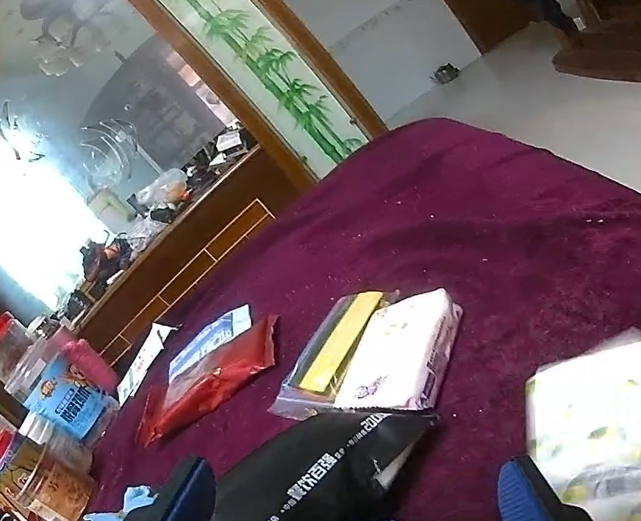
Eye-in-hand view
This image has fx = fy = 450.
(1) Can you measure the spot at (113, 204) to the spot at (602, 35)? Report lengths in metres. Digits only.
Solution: 2.70
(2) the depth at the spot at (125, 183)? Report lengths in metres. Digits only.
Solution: 1.33
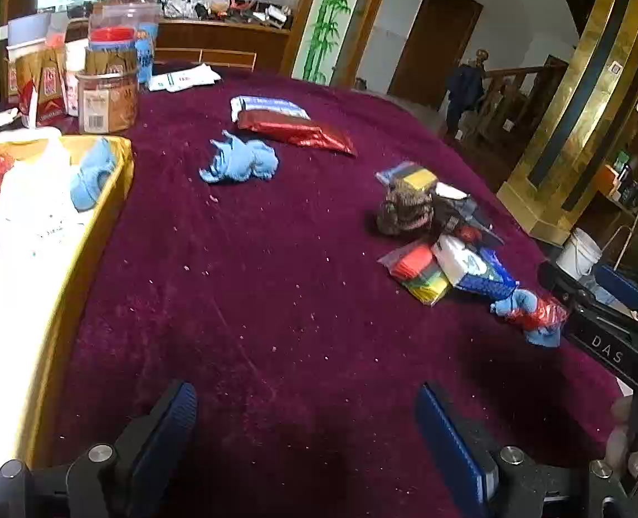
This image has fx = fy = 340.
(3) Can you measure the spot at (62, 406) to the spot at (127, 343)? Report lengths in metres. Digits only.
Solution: 0.06
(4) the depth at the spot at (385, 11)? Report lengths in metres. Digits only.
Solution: 3.60
